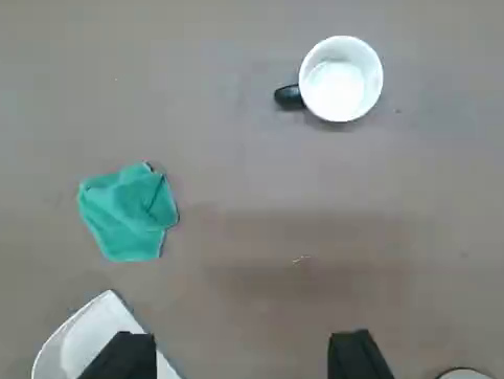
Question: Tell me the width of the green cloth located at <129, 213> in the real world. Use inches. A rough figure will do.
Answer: about 5in

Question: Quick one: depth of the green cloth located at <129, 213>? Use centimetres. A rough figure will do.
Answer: about 55cm

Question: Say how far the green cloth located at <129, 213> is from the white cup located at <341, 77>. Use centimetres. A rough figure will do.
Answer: about 33cm

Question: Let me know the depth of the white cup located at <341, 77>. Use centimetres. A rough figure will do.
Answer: about 53cm

